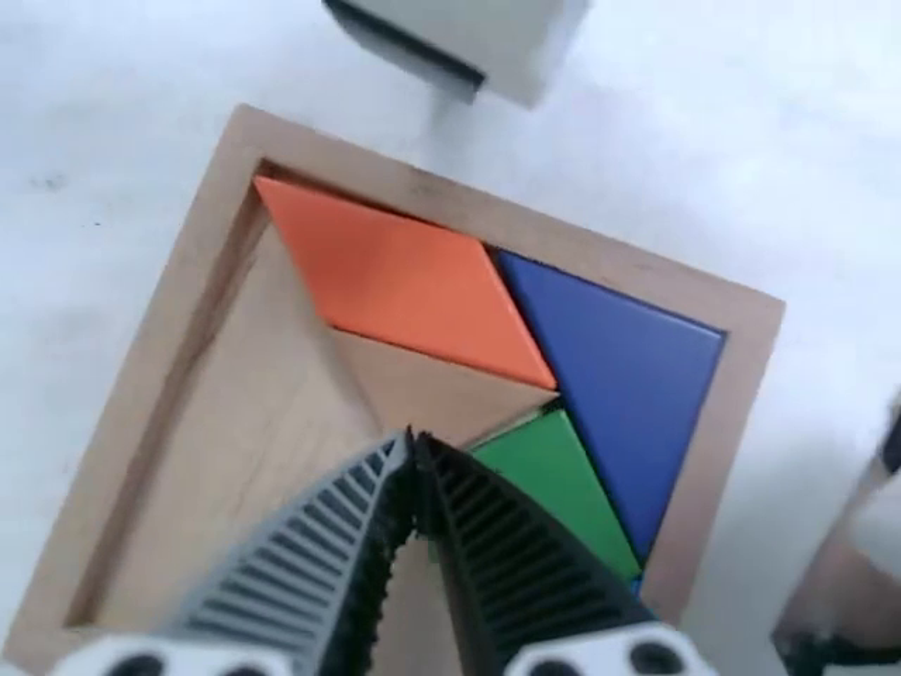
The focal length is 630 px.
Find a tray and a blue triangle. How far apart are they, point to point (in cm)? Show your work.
Tray: pixel (490, 210), depth ≈ 12.9 cm
Blue triangle: pixel (620, 379), depth ≈ 12.5 cm
Gap across the image ≈ 4.2 cm
Depth gap = 12.9 − 12.5 = 0.4 cm
Total distance = √(gap across the image² + depth gap²) = √(4.2² + 0.4²) = 4.2 cm
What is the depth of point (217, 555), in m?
0.131
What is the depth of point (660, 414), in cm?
12.5
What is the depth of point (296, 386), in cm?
13.3
